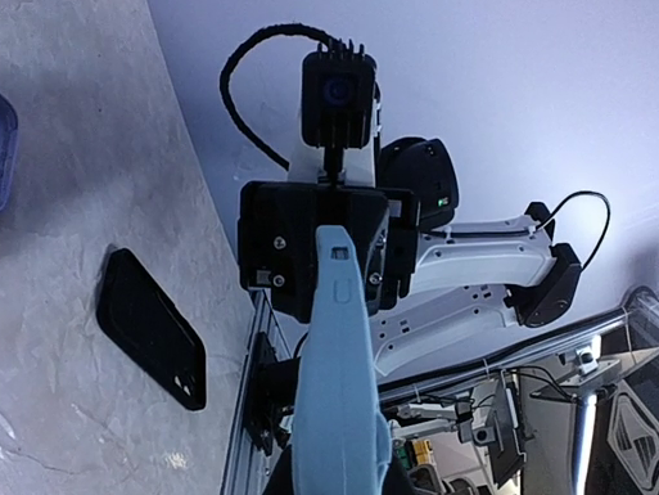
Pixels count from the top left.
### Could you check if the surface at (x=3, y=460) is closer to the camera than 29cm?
yes

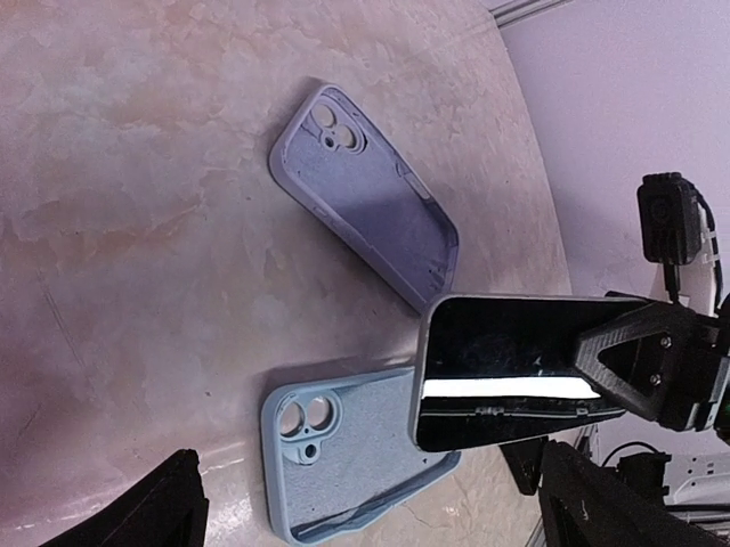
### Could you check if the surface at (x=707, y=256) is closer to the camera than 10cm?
no

